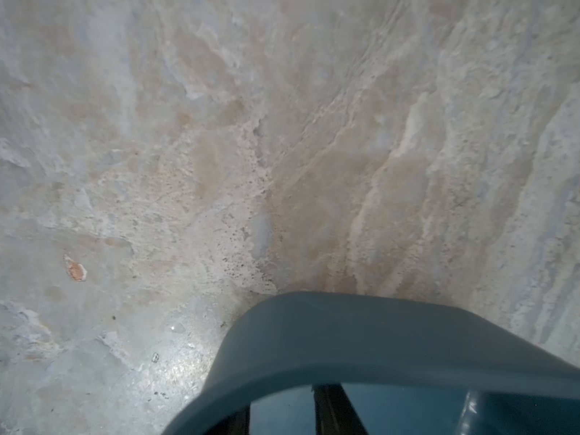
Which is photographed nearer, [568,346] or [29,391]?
[29,391]

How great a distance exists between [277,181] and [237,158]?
0.020 m

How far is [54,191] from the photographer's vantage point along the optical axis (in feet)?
0.340

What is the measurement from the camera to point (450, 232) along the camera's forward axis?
12.2 centimetres

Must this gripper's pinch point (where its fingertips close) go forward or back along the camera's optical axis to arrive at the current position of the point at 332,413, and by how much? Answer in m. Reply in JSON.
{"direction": "back", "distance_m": 0.027}

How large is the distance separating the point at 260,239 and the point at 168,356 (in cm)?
7.3

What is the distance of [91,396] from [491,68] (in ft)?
0.786

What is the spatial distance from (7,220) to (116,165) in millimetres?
54

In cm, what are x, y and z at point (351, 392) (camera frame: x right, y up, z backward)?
(3.3, -8.8, -12.6)

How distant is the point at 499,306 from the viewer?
13.0 centimetres

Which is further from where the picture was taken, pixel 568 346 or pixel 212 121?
pixel 568 346

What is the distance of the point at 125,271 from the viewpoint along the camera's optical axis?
111mm

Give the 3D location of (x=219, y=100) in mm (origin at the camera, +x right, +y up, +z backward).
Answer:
(-30, 46, -105)

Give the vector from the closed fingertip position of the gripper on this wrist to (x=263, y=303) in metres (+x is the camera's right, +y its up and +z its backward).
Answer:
(-0.009, 0.018, -0.023)

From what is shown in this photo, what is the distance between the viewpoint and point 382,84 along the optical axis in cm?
11.0

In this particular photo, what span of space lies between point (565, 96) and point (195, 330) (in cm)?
19.9

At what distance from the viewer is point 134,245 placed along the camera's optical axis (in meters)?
0.109

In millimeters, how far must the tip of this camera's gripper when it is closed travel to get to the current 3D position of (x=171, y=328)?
60

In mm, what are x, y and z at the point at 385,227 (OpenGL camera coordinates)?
(46, -5, -119)

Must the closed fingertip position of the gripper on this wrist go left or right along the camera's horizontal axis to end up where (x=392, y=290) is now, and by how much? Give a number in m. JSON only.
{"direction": "right", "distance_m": 0.056}

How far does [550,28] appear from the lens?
0.371 feet

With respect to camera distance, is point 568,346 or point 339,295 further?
point 568,346

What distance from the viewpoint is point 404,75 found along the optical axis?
0.110m

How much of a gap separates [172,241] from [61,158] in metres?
0.055

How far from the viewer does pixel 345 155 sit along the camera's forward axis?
113 millimetres
